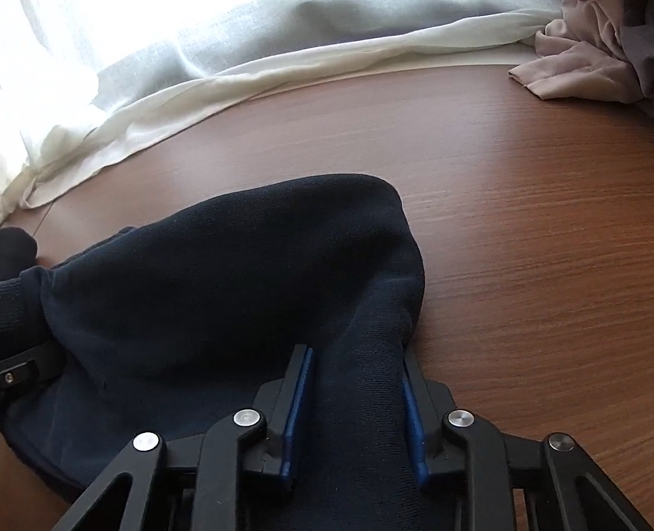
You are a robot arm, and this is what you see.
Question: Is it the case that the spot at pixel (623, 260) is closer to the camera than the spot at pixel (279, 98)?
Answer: yes

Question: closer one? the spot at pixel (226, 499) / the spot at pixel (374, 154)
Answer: spot at pixel (226, 499)

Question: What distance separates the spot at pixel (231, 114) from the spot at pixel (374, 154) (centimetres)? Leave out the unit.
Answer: 19.1

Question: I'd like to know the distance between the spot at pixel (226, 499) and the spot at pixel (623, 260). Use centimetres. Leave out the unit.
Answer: 19.7

